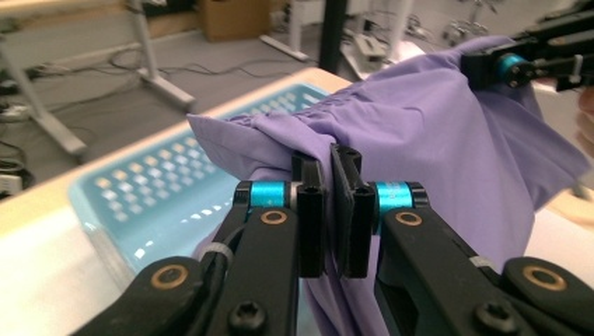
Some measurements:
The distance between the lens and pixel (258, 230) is 6.9 cm.
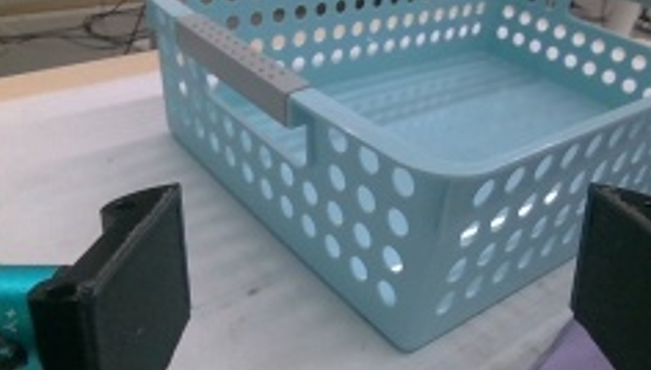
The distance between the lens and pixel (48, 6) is 228.7 cm.
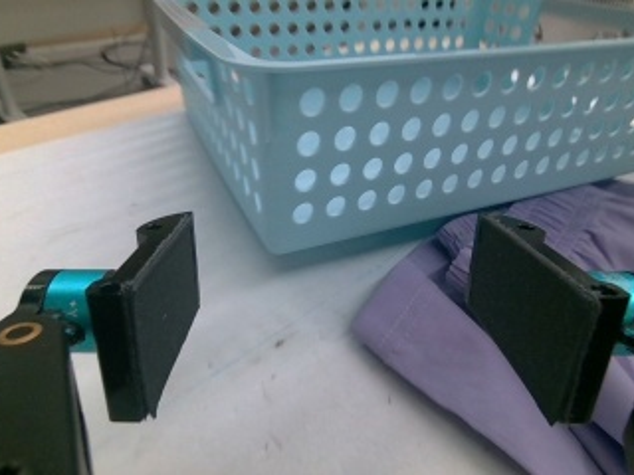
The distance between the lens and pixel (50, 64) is 185.2 cm.
